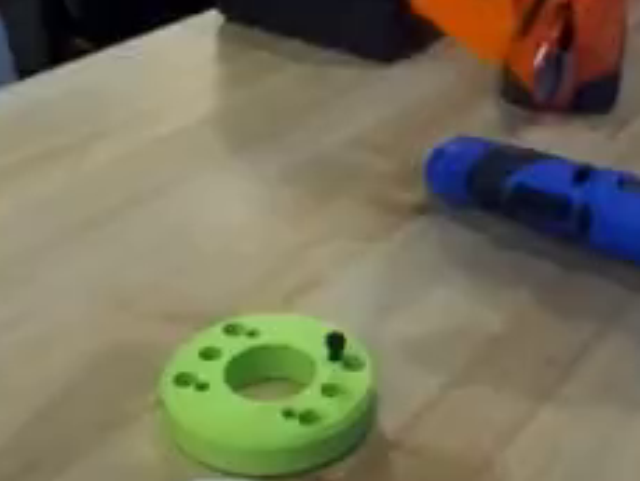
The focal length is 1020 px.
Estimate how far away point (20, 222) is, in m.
0.546
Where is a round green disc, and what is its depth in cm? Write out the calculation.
Position in the image: (266, 387)
Opposite edges: (157, 394), (375, 394)
Size in the image = 375 − 157 = 218 px
Real size ≈ 8.8 cm
Distance from the camera = focal length × real size ÷ size in the image = 1020 × 8.8 ÷ 218 = 41.2 cm
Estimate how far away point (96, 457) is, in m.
0.407
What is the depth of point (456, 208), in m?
0.585
